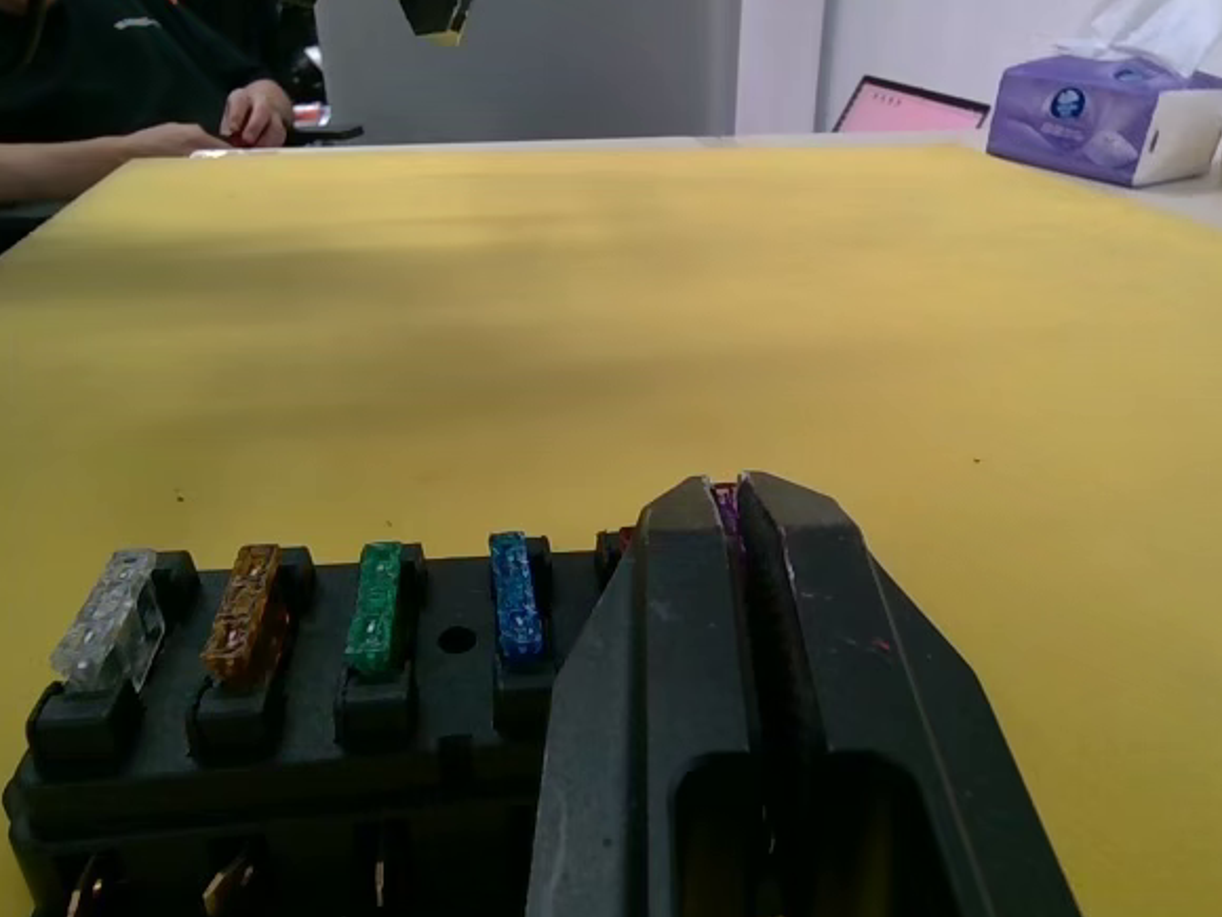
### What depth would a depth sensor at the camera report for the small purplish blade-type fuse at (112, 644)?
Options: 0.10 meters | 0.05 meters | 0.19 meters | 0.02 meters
0.10 meters

